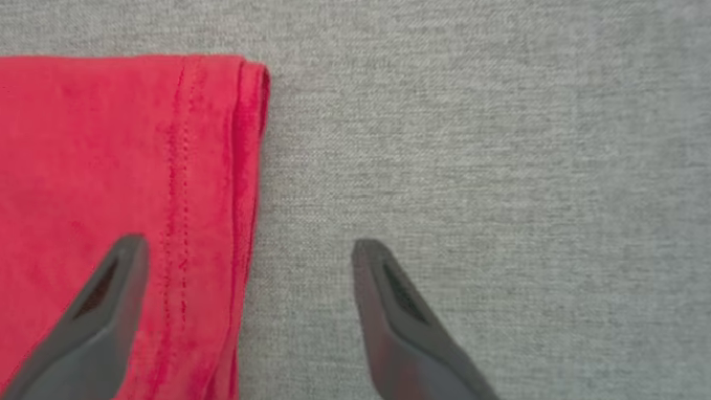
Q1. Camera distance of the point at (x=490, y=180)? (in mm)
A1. 147 millimetres.

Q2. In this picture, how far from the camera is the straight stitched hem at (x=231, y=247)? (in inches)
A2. About 5.2 inches from the camera.

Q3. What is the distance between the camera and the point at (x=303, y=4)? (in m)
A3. Roughly 0.148 metres.

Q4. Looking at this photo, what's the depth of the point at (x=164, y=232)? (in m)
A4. About 0.131 metres from the camera.

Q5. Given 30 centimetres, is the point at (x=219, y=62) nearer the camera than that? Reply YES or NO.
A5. YES.

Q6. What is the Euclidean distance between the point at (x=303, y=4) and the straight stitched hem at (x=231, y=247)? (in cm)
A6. Roughly 7.2 centimetres.

